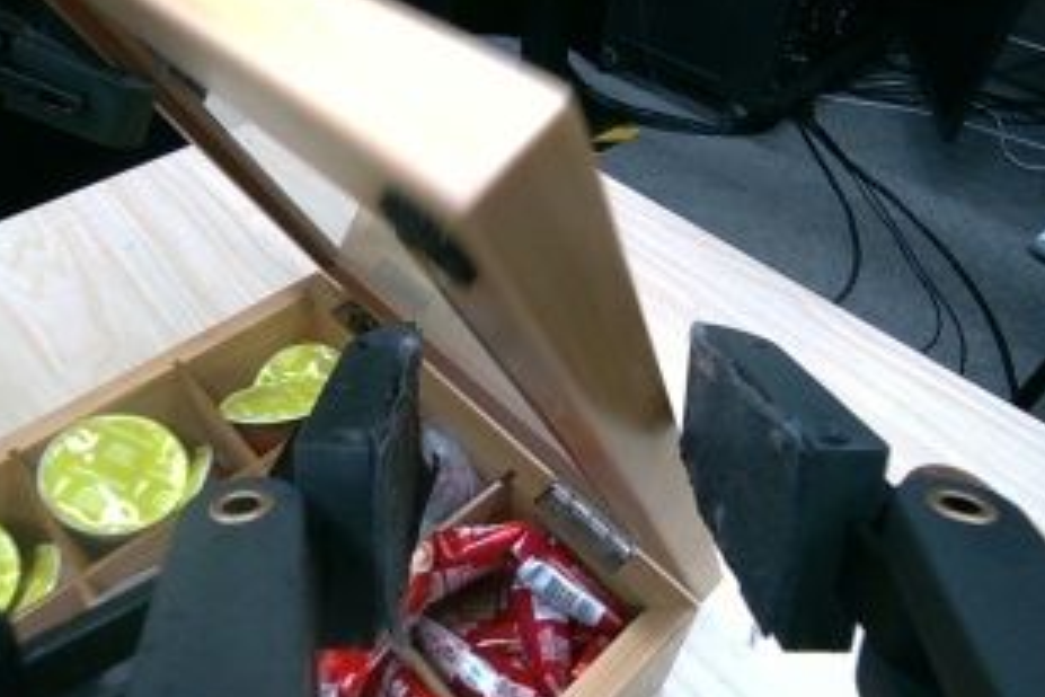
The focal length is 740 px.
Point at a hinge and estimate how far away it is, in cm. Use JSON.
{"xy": [596, 536], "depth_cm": 26.0}
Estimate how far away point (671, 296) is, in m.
0.46
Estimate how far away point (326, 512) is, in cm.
7.1
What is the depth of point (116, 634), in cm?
6.2
